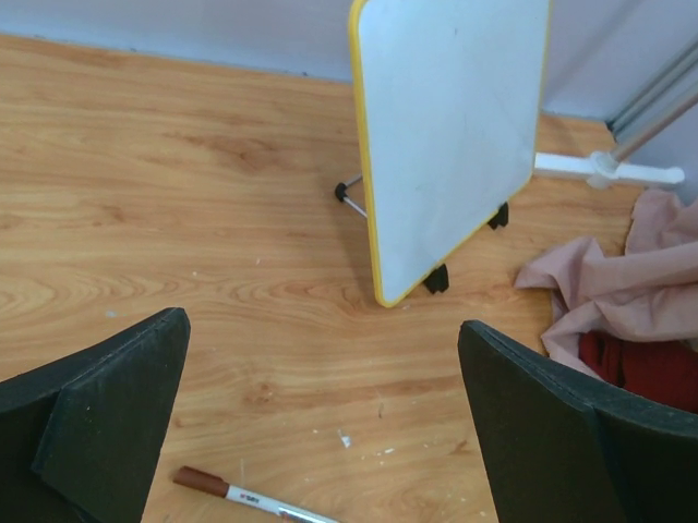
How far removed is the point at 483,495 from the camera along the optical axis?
433 mm

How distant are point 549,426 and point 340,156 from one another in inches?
20.91

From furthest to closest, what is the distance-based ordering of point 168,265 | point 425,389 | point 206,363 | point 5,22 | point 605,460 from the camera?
1. point 5,22
2. point 425,389
3. point 168,265
4. point 206,363
5. point 605,460

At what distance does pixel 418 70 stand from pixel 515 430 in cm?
34.3

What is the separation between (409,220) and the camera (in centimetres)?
44.6

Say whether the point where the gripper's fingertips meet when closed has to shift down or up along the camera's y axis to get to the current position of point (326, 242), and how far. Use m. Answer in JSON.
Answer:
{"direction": "up", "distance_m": 0.041}

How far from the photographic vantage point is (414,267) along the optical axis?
1.574 ft

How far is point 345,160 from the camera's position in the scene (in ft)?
1.946

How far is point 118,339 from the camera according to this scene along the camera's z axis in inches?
4.33

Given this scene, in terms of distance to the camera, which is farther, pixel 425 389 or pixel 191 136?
pixel 191 136

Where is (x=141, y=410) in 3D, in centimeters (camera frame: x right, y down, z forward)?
(-5.1, 3.6, 11.1)

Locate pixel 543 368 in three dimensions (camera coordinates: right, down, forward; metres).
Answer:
(0.041, 0.023, 0.102)

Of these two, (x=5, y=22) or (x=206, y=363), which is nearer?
(x=206, y=363)

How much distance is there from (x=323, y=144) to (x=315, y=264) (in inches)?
7.02

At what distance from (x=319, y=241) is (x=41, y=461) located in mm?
446

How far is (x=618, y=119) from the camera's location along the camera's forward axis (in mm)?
910

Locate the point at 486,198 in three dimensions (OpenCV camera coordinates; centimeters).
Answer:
(16.2, -7.4, 56.7)

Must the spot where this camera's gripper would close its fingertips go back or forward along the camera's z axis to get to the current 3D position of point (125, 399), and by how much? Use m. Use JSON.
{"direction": "back", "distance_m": 0.048}

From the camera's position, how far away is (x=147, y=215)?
455 mm

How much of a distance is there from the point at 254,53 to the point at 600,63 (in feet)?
1.863

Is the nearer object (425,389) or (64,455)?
(64,455)

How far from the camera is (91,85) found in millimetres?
512

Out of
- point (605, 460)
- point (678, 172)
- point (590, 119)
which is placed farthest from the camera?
point (590, 119)

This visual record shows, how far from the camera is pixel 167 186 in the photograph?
1.575 ft

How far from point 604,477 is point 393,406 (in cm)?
38.7

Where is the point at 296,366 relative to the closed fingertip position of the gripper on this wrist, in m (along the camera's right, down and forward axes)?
(-0.040, 0.077, 0.282)

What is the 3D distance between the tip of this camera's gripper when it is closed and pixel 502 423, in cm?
6.0
